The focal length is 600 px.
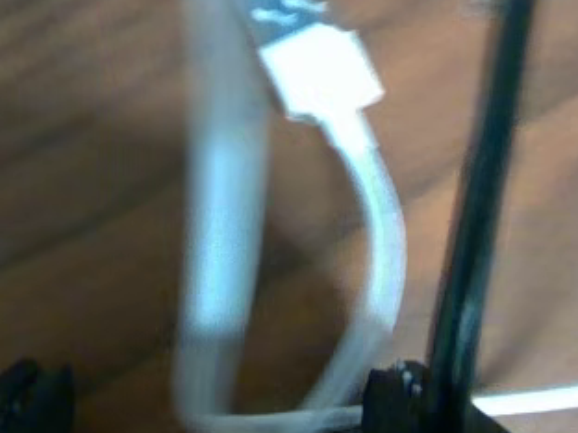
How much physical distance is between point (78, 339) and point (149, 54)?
5.1cm

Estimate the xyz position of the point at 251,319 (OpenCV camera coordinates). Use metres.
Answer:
(-0.007, 0.017, 0.104)

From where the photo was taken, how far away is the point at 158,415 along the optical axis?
3.86 inches

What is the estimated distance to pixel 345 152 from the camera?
11.1 cm

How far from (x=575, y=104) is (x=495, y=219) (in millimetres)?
29

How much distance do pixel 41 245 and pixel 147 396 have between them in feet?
0.100

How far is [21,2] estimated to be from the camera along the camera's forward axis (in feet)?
0.331

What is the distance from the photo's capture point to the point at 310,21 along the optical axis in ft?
0.368

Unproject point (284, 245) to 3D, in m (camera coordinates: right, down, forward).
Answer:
(-0.001, 0.005, 0.106)

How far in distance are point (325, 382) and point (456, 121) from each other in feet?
0.177

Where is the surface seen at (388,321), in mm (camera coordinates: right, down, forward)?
(17, 18, 109)

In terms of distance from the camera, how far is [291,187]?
0.108 meters

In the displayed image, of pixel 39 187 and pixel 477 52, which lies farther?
pixel 477 52

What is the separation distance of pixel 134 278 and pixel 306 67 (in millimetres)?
49

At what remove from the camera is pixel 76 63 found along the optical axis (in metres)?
0.102

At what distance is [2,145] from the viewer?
0.320 feet

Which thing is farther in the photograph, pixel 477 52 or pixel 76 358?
pixel 477 52

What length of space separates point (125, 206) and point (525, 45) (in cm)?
8.4

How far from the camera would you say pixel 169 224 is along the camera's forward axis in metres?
0.102

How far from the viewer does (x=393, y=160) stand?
0.113 meters
